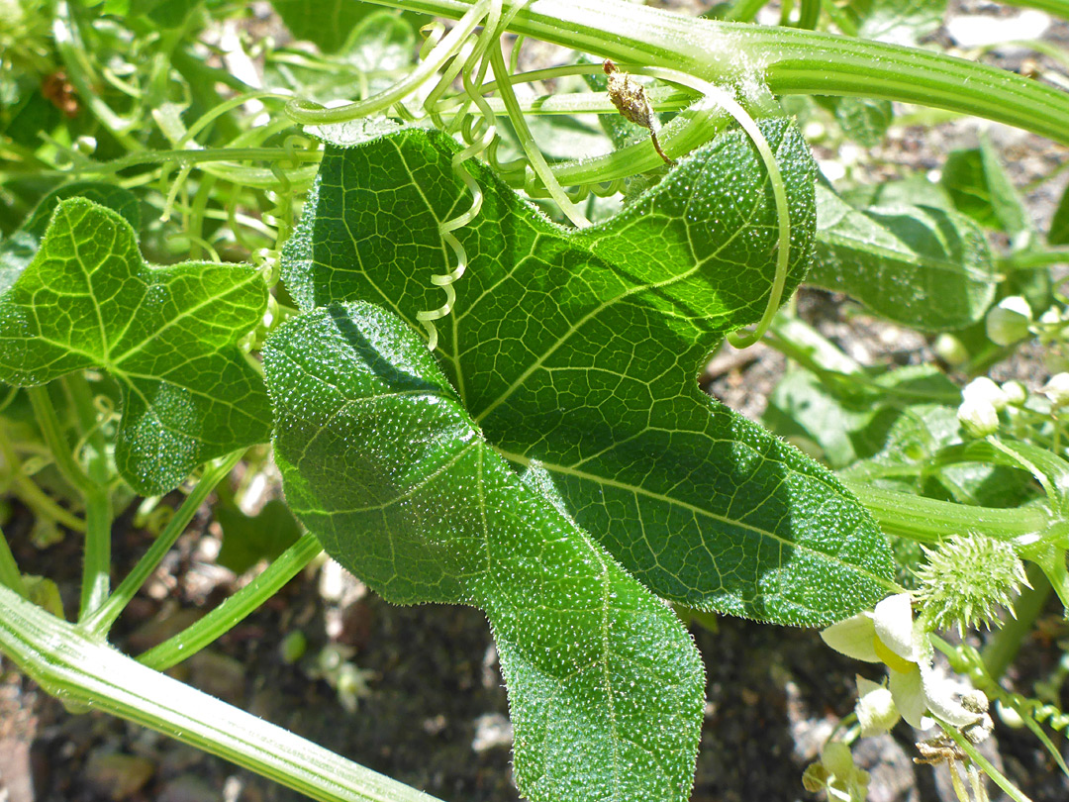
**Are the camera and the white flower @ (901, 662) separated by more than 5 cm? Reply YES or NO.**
YES

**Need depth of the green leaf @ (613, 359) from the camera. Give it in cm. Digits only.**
9.5

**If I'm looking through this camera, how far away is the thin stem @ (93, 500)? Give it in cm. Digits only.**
12.5

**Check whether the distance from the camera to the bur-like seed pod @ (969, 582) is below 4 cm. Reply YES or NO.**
NO

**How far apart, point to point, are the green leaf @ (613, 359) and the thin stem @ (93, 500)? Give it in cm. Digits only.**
6.5

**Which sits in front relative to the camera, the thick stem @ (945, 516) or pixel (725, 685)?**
thick stem @ (945, 516)

